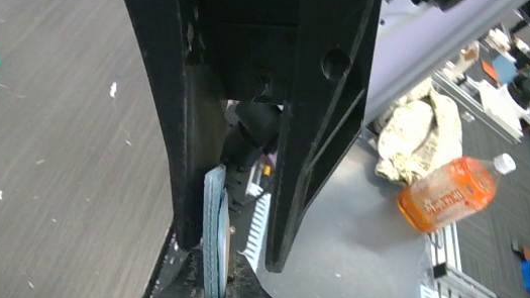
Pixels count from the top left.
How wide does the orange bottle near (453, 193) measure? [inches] 3.9 in
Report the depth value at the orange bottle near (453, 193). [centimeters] 77.3 cm
